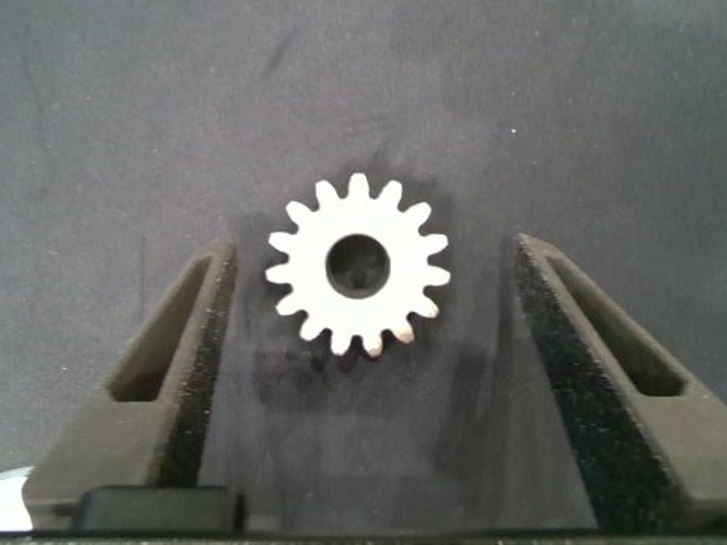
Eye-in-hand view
From this vantage point, how far off is the spot at x=26, y=367? A rough figure will do.
=> I'd say 0.14 meters.
Compute the depth of the spot at x=559, y=321 in camera coordinates. A rough figure will do.
=> Around 0.10 meters.
Where along the depth axis is the spot at x=35, y=88, counting from the camera? A rough figure will do.
=> The spot at x=35, y=88 sits about 0.13 meters away.
Roughly how far is the spot at x=559, y=321 from the spot at x=26, y=367 in the actual scene? A rough figure will do.
=> Estimated: 0.15 meters.
What depth would a depth sensor at the camera report for the spot at x=173, y=397? A rough figure will do.
=> 0.07 meters.
